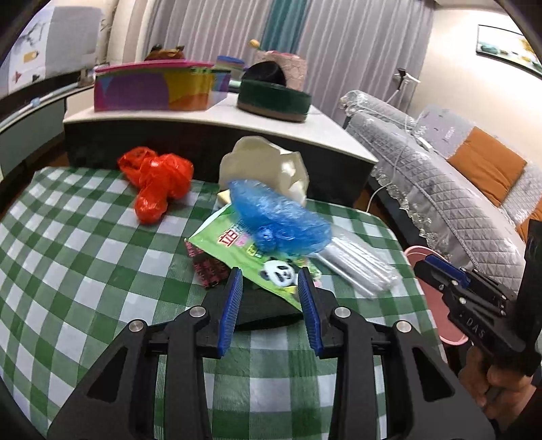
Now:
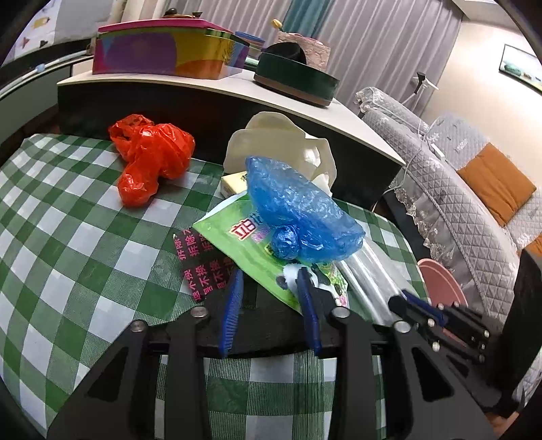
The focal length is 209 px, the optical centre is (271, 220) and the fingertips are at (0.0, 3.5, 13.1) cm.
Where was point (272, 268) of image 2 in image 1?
[255, 266]
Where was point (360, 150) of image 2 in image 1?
[334, 155]
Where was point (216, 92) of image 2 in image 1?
[205, 124]
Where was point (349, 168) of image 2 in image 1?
[331, 172]
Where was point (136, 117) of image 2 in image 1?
[141, 150]
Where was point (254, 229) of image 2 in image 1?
[236, 237]
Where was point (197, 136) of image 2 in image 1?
[194, 161]
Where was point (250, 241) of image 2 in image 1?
[235, 247]
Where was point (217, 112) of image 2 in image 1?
[208, 139]
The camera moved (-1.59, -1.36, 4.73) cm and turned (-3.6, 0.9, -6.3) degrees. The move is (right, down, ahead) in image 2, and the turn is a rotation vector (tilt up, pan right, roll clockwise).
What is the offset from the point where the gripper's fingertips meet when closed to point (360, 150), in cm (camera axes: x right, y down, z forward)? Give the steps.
In image 1: (334, 155)
Lens distortion: too large to triangulate
Estimated depth ≈ 24.4 cm
Right of the camera ≈ 11.6 cm
Down from the camera ≈ -9.2 cm
From the fingertips = (right, down, depth) - fingertips = (11.6, -9.2, 24.4) - (0.0, 3.5, 13.1) = (11.6, -12.7, 11.3) cm
Between the fingers? no
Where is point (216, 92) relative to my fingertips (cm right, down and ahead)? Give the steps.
In image 1: (205, 124)
Lens distortion: too large to triangulate
Estimated depth ≈ 20.0 cm
Right of the camera ≈ -6.2 cm
Down from the camera ≈ -14.6 cm
From the fingertips = (right, down, depth) - fingertips = (-6.2, -14.6, 20.0) - (0.0, 3.5, 13.1) = (-6.2, -18.1, 6.9) cm
Between the fingers? no
